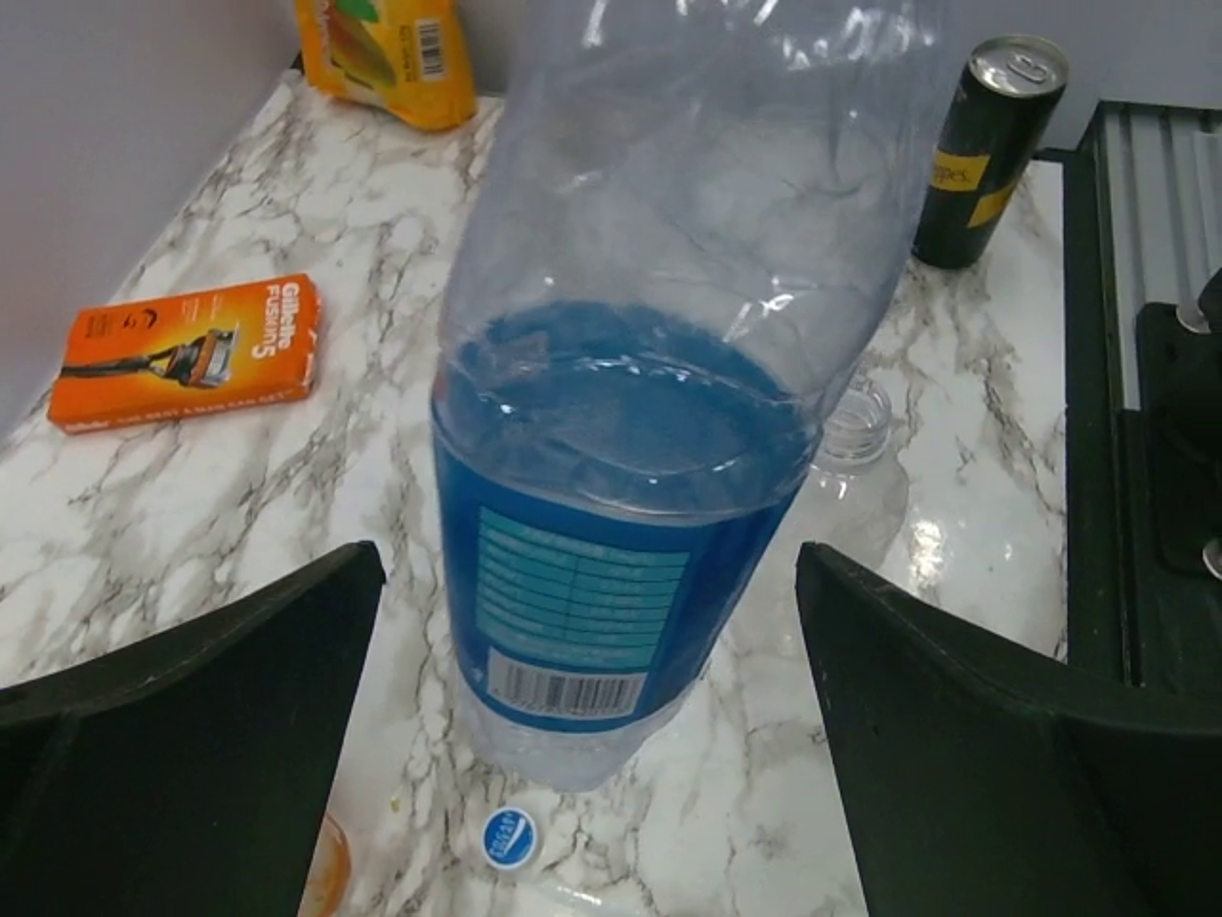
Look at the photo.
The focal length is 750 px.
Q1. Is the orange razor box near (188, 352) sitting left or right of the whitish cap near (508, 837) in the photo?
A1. left

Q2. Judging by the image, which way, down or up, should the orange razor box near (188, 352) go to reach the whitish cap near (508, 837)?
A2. down

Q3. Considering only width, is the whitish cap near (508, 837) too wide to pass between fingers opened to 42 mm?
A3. no

